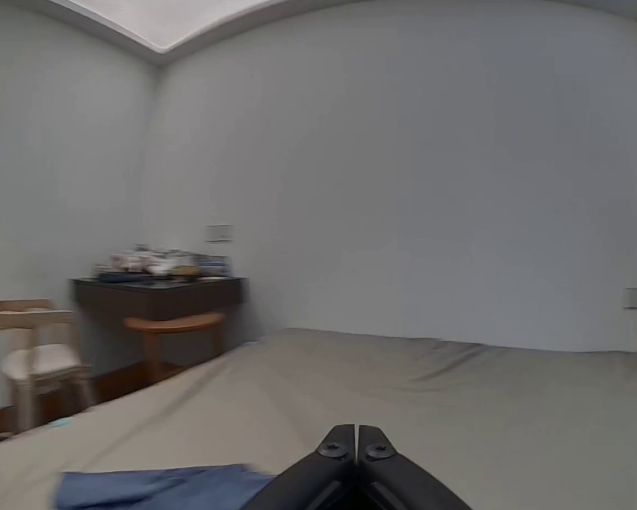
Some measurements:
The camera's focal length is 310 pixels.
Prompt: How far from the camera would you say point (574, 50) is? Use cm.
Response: 101.8 cm.

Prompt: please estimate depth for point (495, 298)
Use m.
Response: Roughly 1.205 m.

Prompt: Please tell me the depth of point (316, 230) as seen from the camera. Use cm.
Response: 155.1 cm or so.

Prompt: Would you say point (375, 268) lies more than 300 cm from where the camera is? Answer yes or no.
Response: No.

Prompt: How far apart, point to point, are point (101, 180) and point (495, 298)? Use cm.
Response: About 239.3 cm, straight-line.

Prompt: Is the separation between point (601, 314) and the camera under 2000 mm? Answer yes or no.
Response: Yes.

